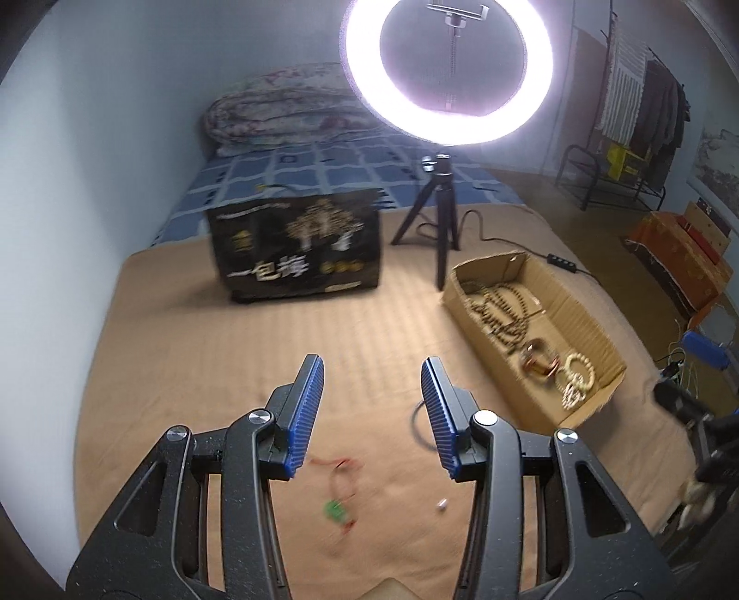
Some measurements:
what is the distance from camera to the point at (462, 126) minus the distance to the green bead @ (339, 505) Answer: 8.8 cm
What's the camera depth reading for the point at (289, 276)? Answer: 39.4 cm
Judge whether the point at (350, 342) lies more than 80 cm away from the camera. Answer: no
Relative to the camera, is the point at (551, 202) farther off than the point at (138, 273)? Answer: yes
Range to the point at (371, 159)? Answer: 87.0 cm
